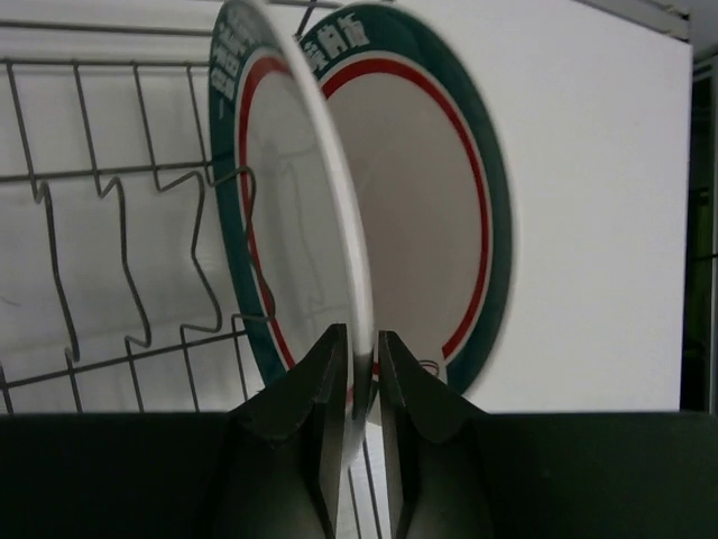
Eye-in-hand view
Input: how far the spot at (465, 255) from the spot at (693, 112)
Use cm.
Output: ~74.9 centimeters
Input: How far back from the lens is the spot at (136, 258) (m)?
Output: ~0.276 meters
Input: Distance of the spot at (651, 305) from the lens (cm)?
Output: ~48.5 centimeters
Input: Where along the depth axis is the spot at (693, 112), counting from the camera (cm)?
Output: ~68.6 centimeters
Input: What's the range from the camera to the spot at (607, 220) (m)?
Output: ~0.453 meters
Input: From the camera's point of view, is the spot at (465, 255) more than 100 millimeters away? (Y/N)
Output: Y
